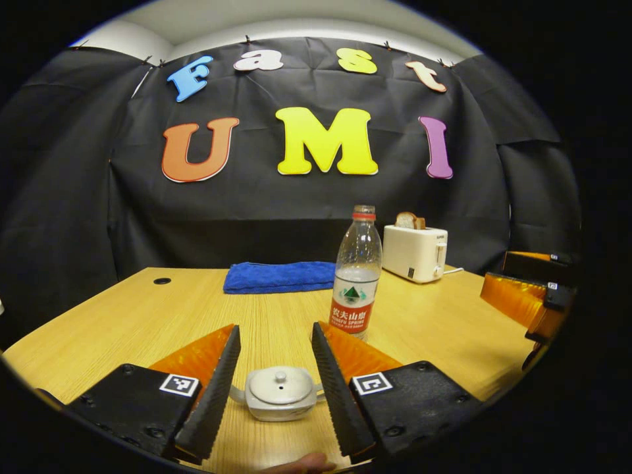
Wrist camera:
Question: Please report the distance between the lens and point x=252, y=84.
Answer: 62.5 centimeters, roughly.

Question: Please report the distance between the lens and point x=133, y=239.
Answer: 56.5 centimeters, roughly.

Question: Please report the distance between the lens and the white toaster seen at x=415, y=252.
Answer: 52.5 centimeters, roughly.

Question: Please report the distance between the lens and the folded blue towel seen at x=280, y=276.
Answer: 51.5 centimeters, roughly.

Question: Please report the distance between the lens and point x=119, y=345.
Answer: 16.7 centimeters, roughly.

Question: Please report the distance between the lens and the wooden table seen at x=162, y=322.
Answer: 27.1 centimeters, roughly.

